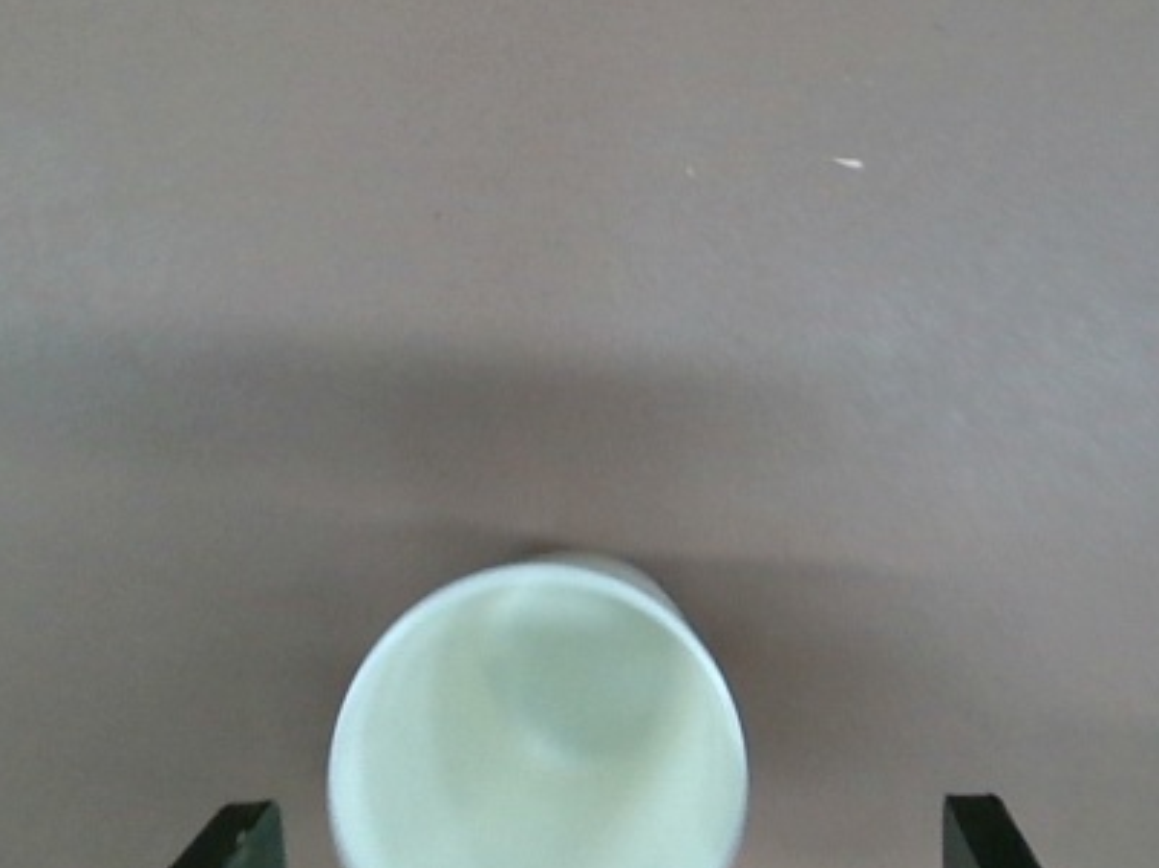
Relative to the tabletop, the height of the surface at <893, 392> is 0.000 m.
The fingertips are 0.116 m off the tabletop.
